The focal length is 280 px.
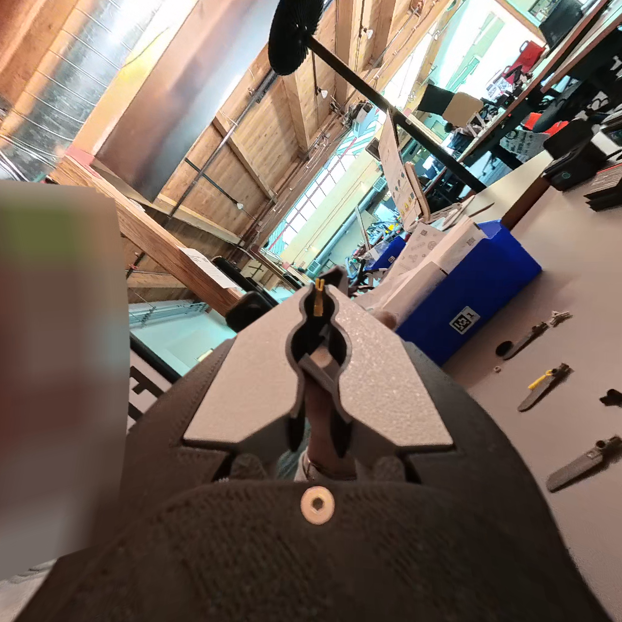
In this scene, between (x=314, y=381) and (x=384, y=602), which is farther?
(x=314, y=381)

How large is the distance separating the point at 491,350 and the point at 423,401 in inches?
15.37

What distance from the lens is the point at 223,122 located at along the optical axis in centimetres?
342.3

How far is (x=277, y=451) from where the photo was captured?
72 mm

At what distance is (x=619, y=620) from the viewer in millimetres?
143

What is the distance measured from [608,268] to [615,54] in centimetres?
215.2

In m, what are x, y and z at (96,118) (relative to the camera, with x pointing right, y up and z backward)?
(-1.481, 1.323, -1.998)

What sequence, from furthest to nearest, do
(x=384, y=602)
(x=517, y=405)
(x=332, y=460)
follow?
1. (x=517, y=405)
2. (x=332, y=460)
3. (x=384, y=602)

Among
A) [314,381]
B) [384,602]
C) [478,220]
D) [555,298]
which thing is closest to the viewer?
[384,602]

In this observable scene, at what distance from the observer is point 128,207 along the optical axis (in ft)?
6.339

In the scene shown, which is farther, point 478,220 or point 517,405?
point 478,220

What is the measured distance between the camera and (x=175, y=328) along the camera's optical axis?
496.6 centimetres

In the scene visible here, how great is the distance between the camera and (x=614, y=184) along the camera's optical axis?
13.96 inches

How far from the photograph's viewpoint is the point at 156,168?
221.7cm

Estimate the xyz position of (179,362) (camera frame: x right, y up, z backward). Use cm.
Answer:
(-200.4, -80.6, -435.4)

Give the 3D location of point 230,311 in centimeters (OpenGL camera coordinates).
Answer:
(-8.0, -0.2, -28.4)

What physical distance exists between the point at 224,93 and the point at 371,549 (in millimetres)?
2891

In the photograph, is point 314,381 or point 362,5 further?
point 362,5

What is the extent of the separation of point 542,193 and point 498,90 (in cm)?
562.7

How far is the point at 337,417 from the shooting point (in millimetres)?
73

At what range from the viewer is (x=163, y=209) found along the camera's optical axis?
3591 mm

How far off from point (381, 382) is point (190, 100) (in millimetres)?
2750

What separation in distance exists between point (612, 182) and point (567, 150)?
221 mm
